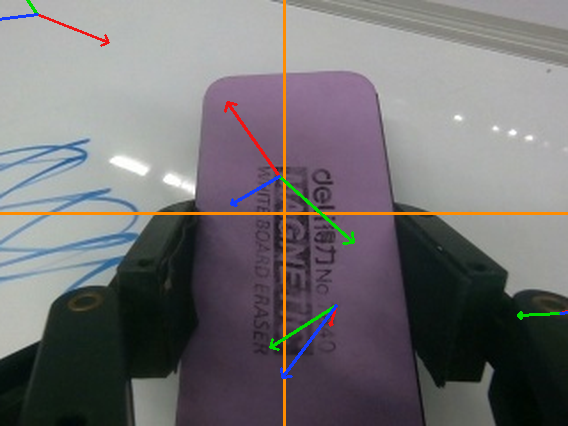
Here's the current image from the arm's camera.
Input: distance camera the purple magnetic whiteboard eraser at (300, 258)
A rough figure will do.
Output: 3 in
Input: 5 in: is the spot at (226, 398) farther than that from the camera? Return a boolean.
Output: False
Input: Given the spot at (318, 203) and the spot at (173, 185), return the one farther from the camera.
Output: The spot at (173, 185)
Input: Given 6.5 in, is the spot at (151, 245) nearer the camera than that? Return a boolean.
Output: True
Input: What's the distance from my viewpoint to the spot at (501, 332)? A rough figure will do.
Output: 3 in
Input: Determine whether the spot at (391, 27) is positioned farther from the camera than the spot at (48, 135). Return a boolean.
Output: True
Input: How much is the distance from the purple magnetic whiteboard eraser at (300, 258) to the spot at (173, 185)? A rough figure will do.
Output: 3 in
